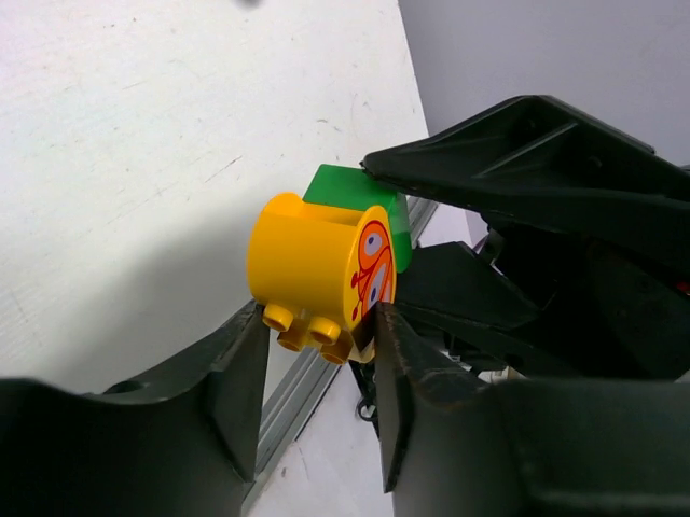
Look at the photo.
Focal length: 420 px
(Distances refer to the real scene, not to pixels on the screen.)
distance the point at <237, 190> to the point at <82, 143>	10 centimeters
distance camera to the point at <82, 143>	20 centimeters
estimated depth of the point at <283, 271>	12 centimeters
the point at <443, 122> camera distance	61 centimeters
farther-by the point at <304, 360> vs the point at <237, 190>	6 centimeters
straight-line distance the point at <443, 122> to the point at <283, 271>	55 centimeters
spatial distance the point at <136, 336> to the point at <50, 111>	11 centimeters
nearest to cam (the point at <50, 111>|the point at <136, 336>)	the point at <50, 111>
